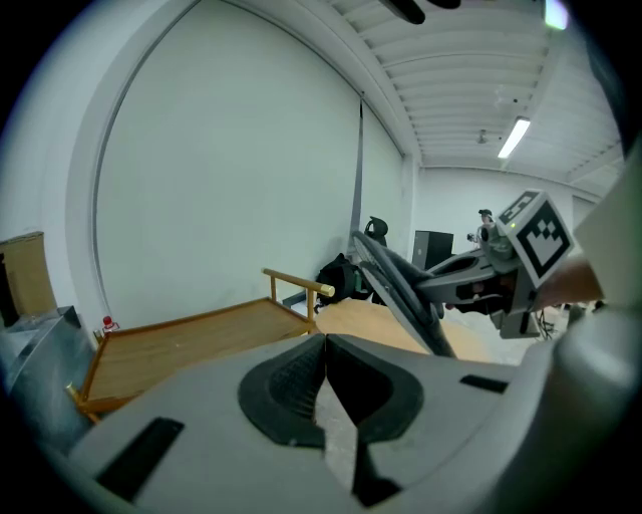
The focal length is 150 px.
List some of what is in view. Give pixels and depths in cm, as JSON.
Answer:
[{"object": "slipper", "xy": [397, 288], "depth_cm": 16.8}]

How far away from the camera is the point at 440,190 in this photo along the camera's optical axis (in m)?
2.763

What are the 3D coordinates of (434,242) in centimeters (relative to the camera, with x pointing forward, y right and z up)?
(164.2, 144.3, 17.6)

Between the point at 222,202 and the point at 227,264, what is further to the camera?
the point at 227,264

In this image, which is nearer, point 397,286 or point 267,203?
point 397,286

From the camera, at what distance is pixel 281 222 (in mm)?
858

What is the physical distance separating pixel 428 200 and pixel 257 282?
12.744 feet

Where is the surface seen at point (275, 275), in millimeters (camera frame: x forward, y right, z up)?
(599, -186, -79)

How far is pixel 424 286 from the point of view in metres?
0.165

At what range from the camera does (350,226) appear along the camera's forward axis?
1.471 metres

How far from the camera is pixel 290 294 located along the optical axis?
1.016m

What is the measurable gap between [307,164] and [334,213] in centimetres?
45.4

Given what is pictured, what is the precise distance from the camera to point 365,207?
5.153ft

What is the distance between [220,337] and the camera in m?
0.360

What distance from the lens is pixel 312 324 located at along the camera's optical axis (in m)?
0.465

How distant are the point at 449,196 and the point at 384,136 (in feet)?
7.197

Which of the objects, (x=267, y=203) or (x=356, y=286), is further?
(x=356, y=286)

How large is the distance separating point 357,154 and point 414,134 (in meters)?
1.980
